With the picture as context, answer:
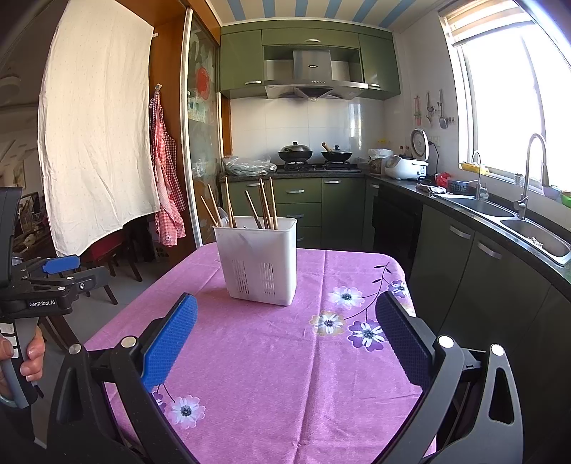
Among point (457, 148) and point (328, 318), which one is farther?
point (457, 148)

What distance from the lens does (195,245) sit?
1.400 meters

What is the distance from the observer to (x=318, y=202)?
6.206 ft

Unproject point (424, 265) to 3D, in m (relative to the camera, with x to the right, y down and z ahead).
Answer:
(0.737, 0.157, 0.976)

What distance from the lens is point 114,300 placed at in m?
1.381

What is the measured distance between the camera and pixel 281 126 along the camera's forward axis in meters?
2.136

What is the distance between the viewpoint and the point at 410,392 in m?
0.203

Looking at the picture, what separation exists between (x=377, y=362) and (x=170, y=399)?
0.992 feet

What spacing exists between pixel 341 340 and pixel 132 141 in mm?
1460

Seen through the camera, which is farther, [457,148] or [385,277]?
[457,148]

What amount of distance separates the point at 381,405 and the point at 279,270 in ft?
0.892

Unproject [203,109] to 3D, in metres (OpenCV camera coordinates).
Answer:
(-0.628, -0.990, 1.437)

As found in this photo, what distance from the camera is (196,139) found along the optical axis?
4.485 feet

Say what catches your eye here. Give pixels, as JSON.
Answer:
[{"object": "sink", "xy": [535, 236]}]

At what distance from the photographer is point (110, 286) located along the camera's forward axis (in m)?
1.614

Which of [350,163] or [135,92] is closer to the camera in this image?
[135,92]

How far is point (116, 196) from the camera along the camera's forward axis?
956 mm

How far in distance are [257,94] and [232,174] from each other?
3.027ft
